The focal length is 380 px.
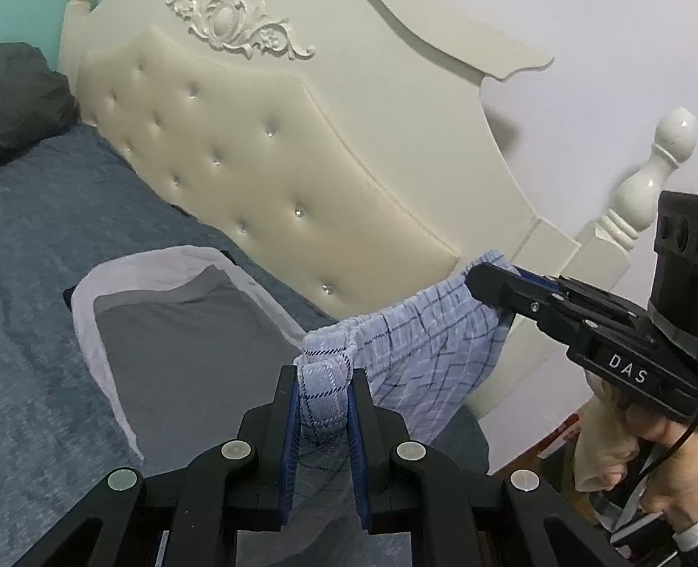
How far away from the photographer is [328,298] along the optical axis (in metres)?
0.633

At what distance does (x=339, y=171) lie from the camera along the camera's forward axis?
52.9cm

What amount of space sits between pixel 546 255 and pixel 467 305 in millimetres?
351

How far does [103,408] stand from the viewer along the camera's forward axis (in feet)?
1.257

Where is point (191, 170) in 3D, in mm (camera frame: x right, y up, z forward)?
(-301, 220, 658)

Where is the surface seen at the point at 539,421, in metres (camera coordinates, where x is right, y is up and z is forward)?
(0.390, -0.279, 0.655)

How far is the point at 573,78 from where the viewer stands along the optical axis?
402 mm

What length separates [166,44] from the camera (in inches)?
22.19

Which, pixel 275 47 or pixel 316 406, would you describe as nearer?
pixel 316 406

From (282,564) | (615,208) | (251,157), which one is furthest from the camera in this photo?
(251,157)

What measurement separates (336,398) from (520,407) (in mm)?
681

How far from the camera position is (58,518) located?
0.851 ft

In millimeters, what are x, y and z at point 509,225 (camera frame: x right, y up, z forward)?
(216, 76, 467)

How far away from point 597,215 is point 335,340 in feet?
1.714

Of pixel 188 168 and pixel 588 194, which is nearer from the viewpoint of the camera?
pixel 588 194

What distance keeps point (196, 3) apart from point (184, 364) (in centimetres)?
62.5

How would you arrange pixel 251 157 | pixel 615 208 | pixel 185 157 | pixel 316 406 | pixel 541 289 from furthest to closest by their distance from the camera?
pixel 185 157 → pixel 251 157 → pixel 615 208 → pixel 541 289 → pixel 316 406

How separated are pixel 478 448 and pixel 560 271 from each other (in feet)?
0.981

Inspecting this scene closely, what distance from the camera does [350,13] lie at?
0.424 metres

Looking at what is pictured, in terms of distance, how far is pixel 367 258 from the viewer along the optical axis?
0.568 metres

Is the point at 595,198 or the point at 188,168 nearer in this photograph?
the point at 595,198

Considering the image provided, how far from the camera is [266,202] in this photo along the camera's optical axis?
0.609 meters

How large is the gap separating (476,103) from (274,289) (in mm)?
430
